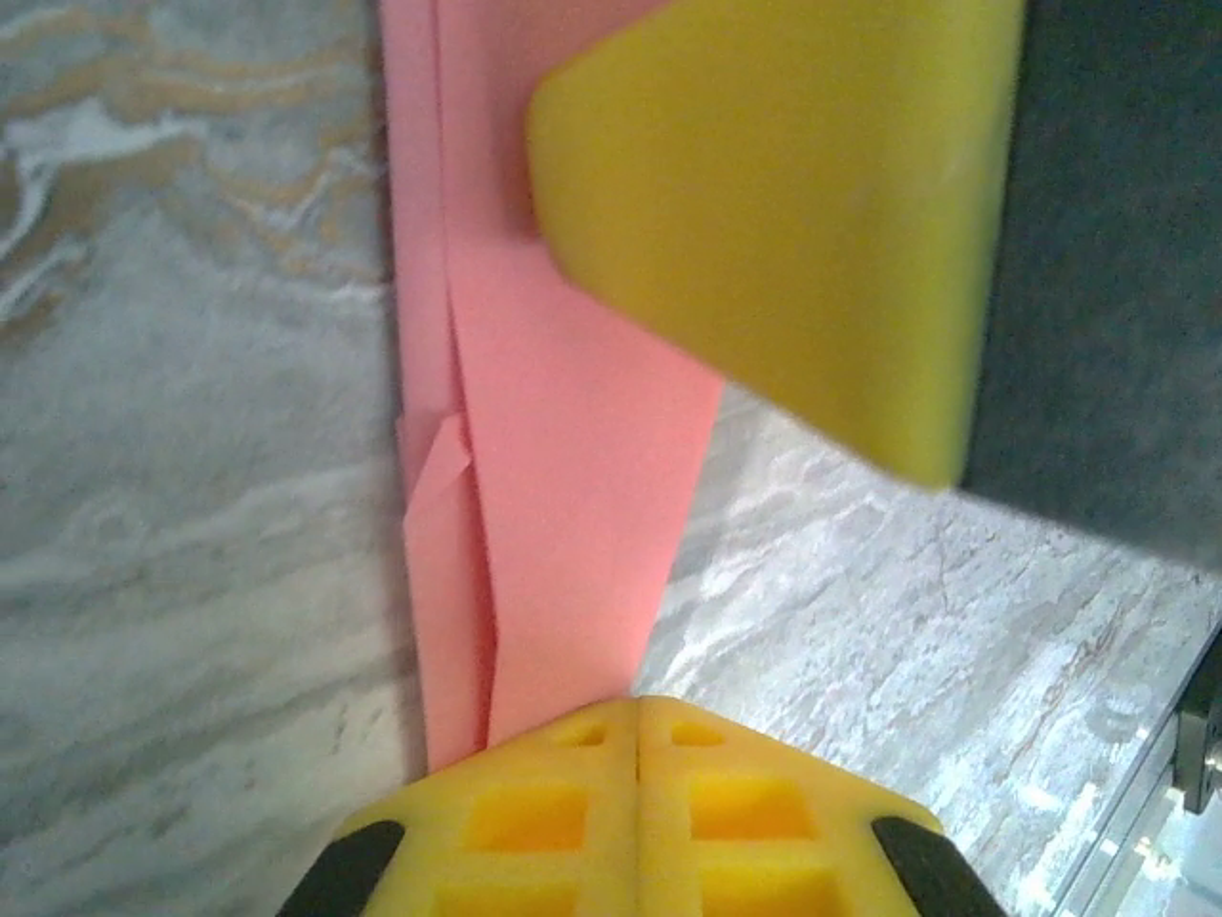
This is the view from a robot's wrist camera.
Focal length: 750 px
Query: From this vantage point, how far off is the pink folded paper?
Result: 7.4 centimeters
